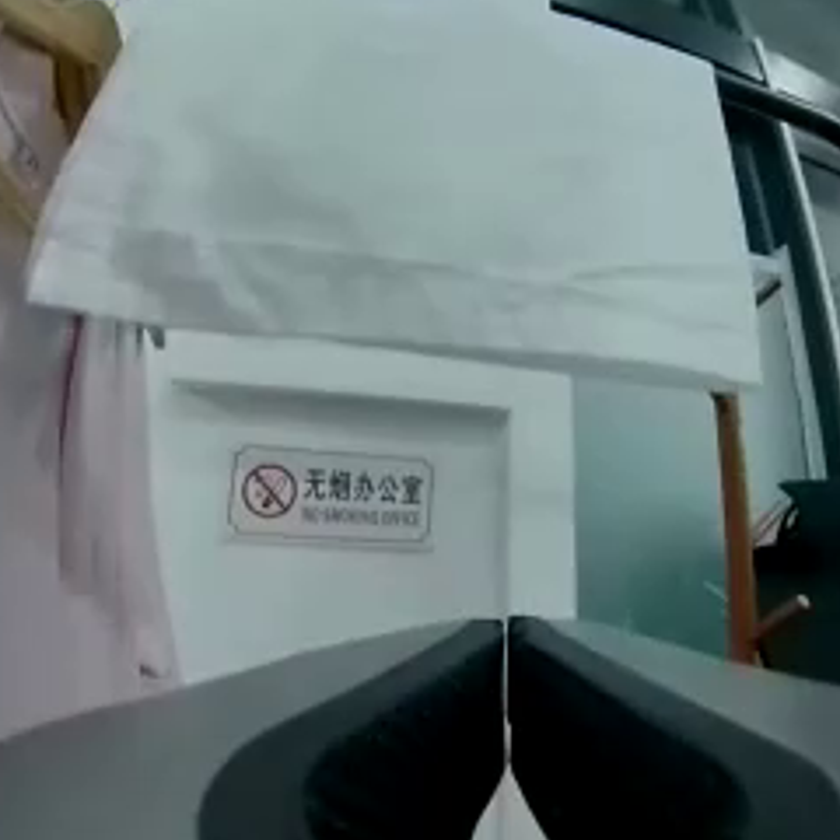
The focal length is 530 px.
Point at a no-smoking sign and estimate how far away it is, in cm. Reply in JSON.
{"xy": [334, 491], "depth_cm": 62.7}
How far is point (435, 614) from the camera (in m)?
0.620
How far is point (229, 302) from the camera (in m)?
0.239
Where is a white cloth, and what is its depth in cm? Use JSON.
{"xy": [404, 176], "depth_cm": 27.6}
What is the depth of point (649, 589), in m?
1.074
